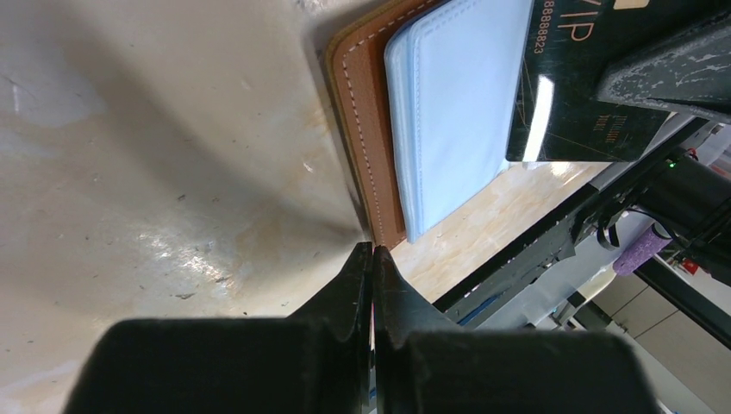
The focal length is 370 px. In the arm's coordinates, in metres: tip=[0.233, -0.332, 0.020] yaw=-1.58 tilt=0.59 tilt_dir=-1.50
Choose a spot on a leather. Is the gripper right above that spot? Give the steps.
Leather: at (356, 47)
Going straight down, the gripper lands at: (361, 242)
Gap right in the image ≈ -0.004 m
Gap up in the image ≈ 0.084 m
Image right, in the arm's axes = (cos(yaw), sin(yaw)) = (cos(-1.58), sin(-1.58)) = (-0.009, -1.000)
Image up, in the arm's axes = (-sin(yaw), cos(yaw)) = (1.000, -0.009)
Move = gap right × image right + gap up × image up = -0.004 × (-0.009, -1.000) + 0.084 × (1.000, -0.009) = (0.084, 0.003) m
New position = tip + move = (0.233, -0.332) + (0.084, 0.003) = (0.317, -0.329) m
Distance to move = √(0.084² + 0.003²) = 0.084 m
Lined up (within 0.02 m)? 0.084 ≥ 0.02, so no
